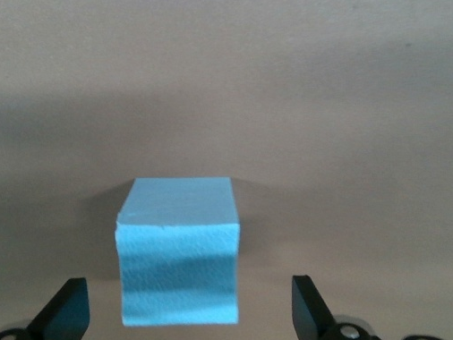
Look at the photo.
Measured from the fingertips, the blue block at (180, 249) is 3 centimeters away.
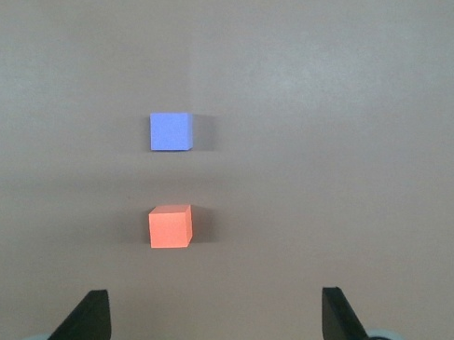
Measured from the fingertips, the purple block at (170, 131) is 45 centimeters away.
